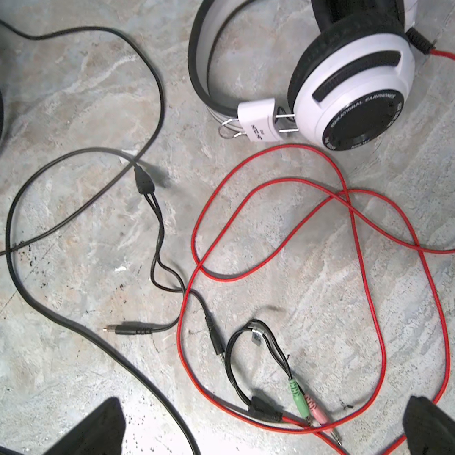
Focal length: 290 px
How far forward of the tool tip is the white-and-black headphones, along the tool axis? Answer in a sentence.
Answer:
Only counting the approach direction, the white-and-black headphones is forward of the fingertip plane by 16.8 centimetres.
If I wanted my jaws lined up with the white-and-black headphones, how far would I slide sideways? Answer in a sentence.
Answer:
Measured sideways from the fingers, the position of the white-and-black headphones is 6.5 centimetres to the right.
